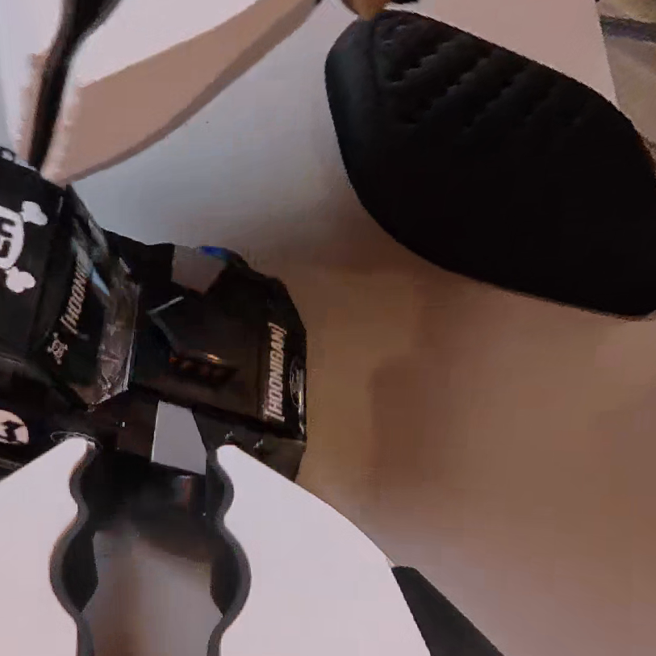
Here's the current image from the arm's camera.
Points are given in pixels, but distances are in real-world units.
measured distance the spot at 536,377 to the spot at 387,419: 8.3 cm
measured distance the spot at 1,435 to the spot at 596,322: 27.2 cm
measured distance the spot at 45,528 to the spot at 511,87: 30.9 cm
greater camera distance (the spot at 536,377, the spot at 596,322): the spot at 596,322
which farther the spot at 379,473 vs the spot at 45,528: the spot at 379,473
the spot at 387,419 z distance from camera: 22.6 cm
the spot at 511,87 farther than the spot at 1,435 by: 22.2 cm
